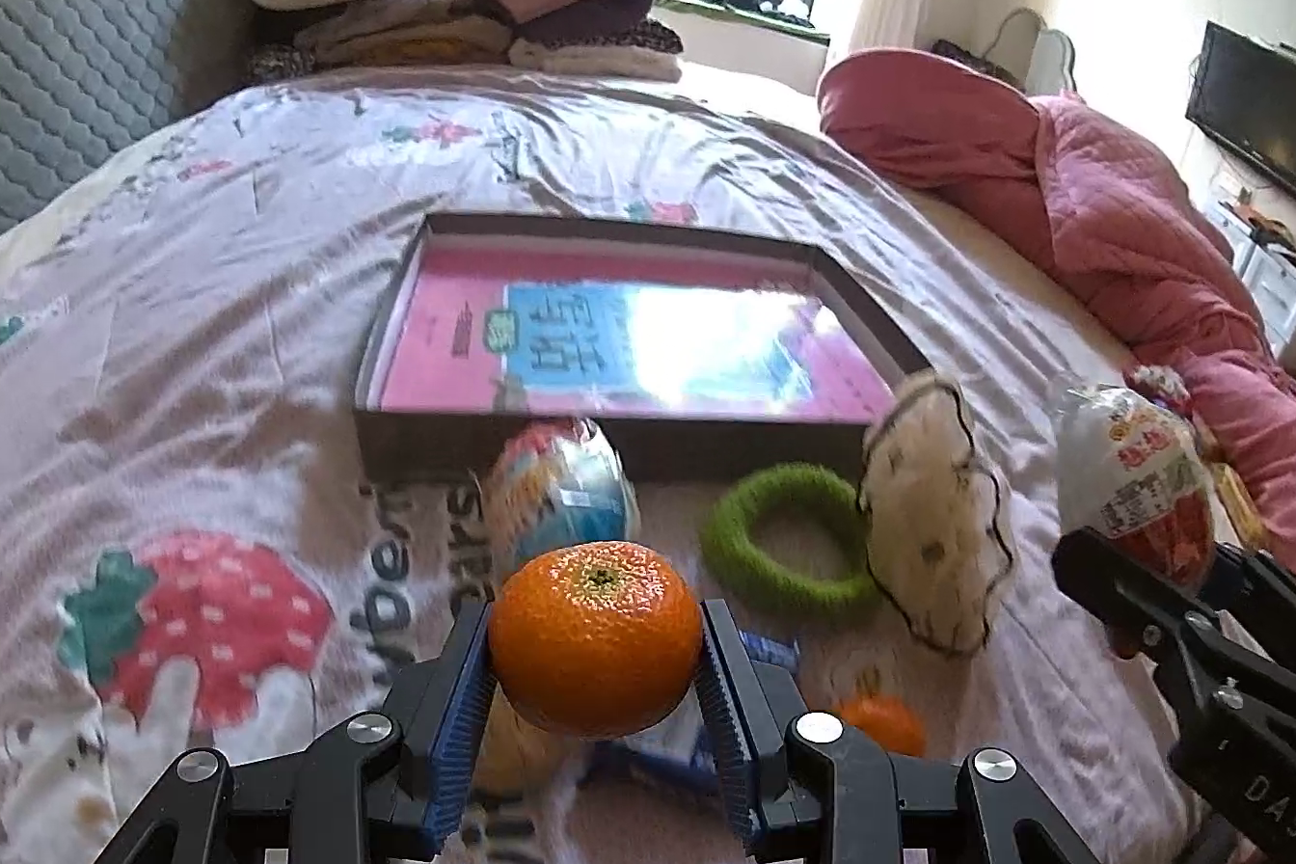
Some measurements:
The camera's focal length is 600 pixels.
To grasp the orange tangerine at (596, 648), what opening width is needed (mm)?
About 38 mm across.
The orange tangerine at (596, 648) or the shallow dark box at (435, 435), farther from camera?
I think the shallow dark box.
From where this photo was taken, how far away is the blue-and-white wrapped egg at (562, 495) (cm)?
17.6 cm, roughly.
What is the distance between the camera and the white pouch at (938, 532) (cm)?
Its depth is about 18.5 cm.
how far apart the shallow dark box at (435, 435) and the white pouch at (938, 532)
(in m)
roughly 0.194 m
